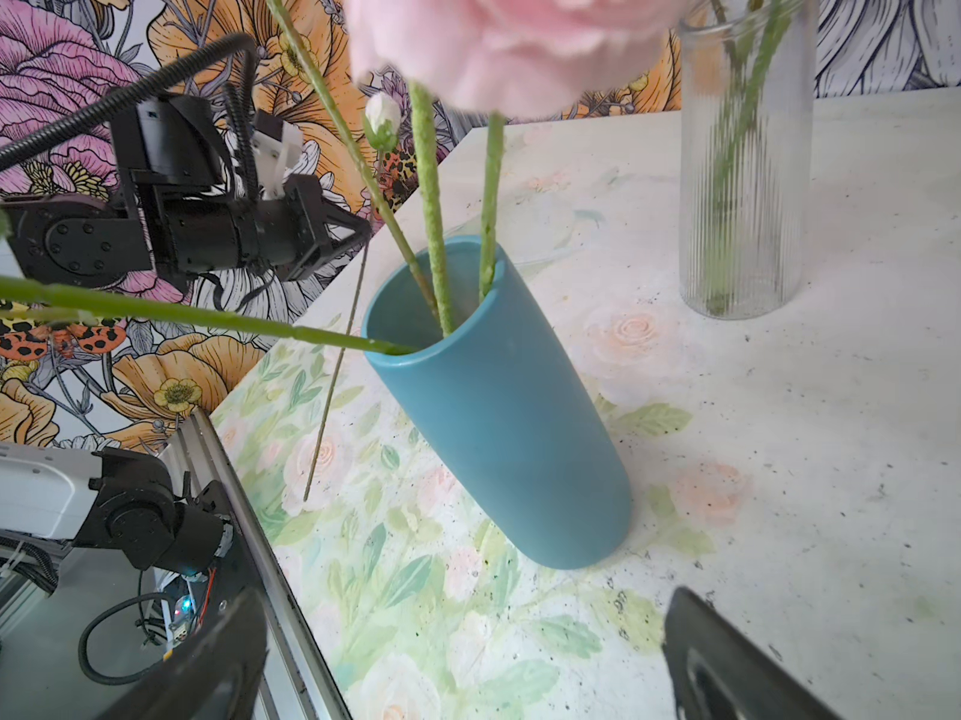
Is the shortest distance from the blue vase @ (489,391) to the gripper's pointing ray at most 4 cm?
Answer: yep
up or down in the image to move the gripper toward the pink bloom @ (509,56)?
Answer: up
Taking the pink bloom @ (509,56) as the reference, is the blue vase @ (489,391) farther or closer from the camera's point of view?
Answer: farther
